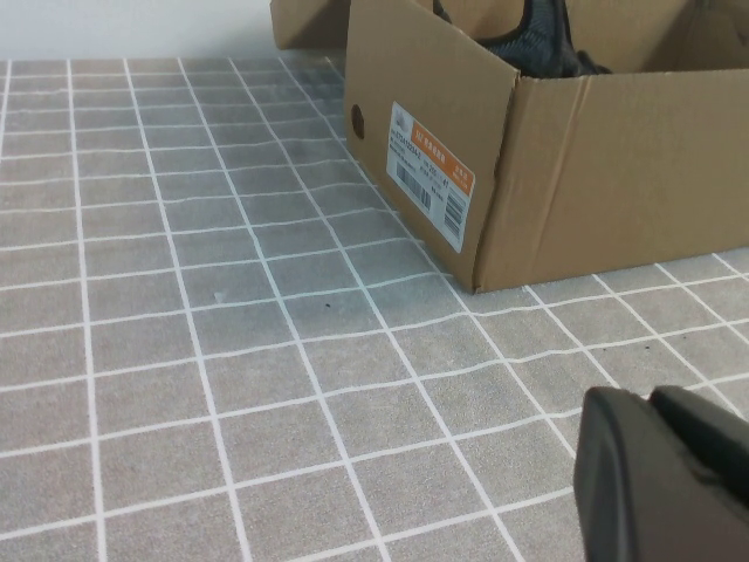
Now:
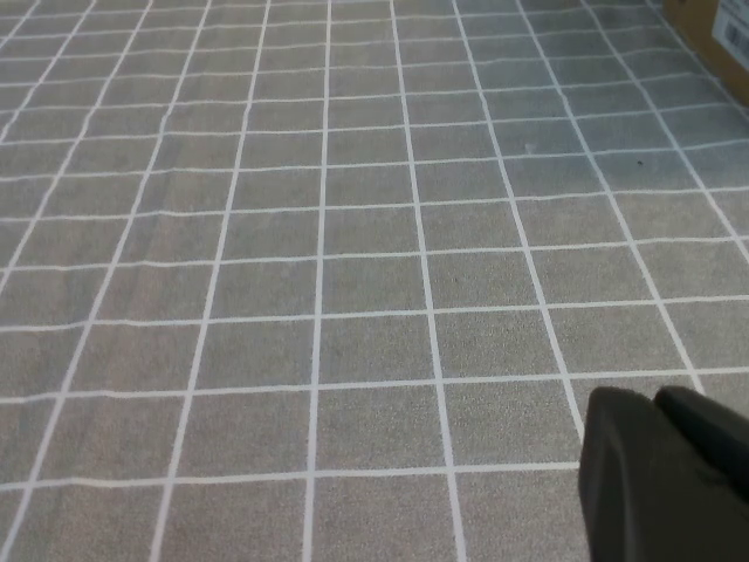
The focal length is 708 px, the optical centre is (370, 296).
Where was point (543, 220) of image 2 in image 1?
[232, 380]
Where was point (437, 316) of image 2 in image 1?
[107, 521]
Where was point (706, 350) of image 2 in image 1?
[392, 511]
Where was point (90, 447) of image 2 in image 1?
out of view
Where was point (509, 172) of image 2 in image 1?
[198, 326]
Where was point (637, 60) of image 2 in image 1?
[324, 195]
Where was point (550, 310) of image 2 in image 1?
[238, 491]
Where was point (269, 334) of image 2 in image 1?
out of view
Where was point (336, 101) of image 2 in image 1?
[1, 252]
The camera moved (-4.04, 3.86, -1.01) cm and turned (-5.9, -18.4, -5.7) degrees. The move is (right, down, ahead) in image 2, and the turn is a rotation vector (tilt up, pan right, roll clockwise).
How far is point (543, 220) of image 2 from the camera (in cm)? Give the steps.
Match in image 1: (232, 380)
Lens distortion: small
Corrected for the turn = (232, 380) rotated by (5.9, 18.4, 5.7) degrees = (458, 303)
Shift in x = 458 - 543 = -85 px
Pixels from centre = 458 - 370 = 88 px
Depth = (focal length · move right - pixels from centre · move ahead) / shift = (708 · (-4.04) - 88 · (-1.01)) / (-85) = (-2860.32 - (-88.88)) / (-85) = -2771.44 / (-85) = 32.6 cm
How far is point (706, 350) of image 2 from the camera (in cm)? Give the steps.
Match in image 1: (392, 511)
Lens distortion: small
Corrected for the turn = (392, 511) rotated by (5.9, 18.4, 5.7) degrees = (607, 456)
Shift in y = 456 - 350 = 106 px
Pixels from centre = 456 - 296 = 160 px
Depth = (focal length · move down - pixels from centre · move ahead) / shift = (708 · 3.86 - 160 · (-1.01)) / 106 = (2732.88 - (-161.6)) / 106 = 2894.48 / 106 = 27.3 cm
